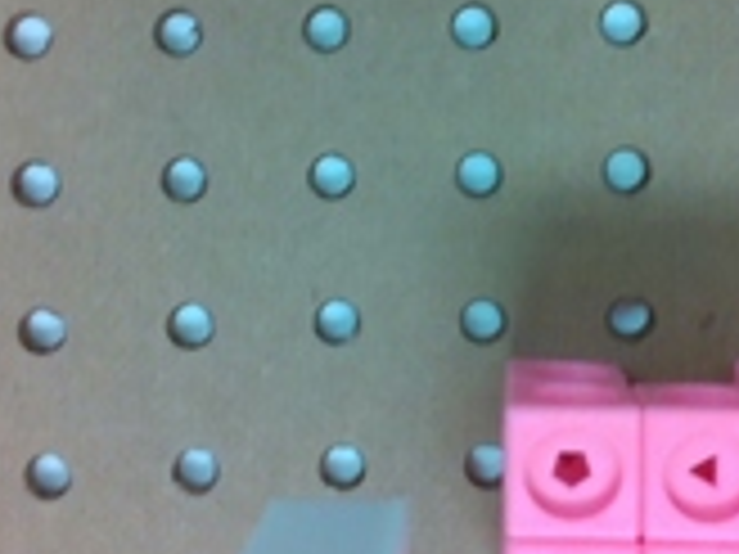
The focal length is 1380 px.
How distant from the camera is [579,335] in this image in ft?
0.751

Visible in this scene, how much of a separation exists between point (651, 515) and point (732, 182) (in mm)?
61

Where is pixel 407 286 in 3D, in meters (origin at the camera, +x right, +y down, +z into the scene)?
(0.006, 0.002, 0.231)

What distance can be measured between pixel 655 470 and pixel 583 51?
7.2 cm

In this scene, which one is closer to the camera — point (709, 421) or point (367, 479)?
point (709, 421)

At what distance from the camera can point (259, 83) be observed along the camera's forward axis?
230 mm

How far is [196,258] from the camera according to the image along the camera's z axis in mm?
234

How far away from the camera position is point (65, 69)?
9.18 inches

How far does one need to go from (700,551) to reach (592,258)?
0.054m

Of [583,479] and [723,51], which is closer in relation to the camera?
[583,479]

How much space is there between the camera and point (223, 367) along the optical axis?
9.24 inches

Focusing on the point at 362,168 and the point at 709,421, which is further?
the point at 362,168

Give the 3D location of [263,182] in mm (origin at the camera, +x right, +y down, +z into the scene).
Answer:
(-18, -16, 232)

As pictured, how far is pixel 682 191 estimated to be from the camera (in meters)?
0.226

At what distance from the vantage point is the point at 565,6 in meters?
0.225

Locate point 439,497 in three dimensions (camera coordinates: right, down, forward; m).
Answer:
(0.012, 0.037, 0.233)

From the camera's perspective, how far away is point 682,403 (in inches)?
7.82

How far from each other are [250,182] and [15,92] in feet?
0.136

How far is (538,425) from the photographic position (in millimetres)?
195

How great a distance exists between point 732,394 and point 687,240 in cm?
3.3

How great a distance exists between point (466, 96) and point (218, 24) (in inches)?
1.69
